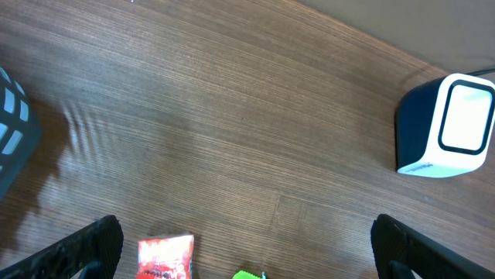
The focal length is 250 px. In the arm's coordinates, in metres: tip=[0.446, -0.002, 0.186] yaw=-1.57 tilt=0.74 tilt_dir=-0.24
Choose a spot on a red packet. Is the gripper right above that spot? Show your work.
Red packet: at (165, 253)
Where the gripper would land: (208, 212)
Error right in the image ≈ -0.040 m
Error up in the image ≈ -0.037 m
Image right, in the arm's axes = (cos(yaw), sin(yaw)) = (cos(-1.57), sin(-1.57)) = (0.001, -1.000)
Image up, in the arm's axes = (-sin(yaw), cos(yaw)) = (1.000, 0.001)
Move = error right · image right + error up · image up = -0.040 · (0.001, -1.000) + (-0.037) · (1.000, 0.001) = (-0.037, 0.040) m
Goal = tip + move = (0.446, -0.002) + (-0.037, 0.040) = (0.409, 0.038) m
Length of the move = √((-0.037)² + 0.040²) = 0.054 m
Lined up (within 0.02 m)? 0.054 ≥ 0.02, so no
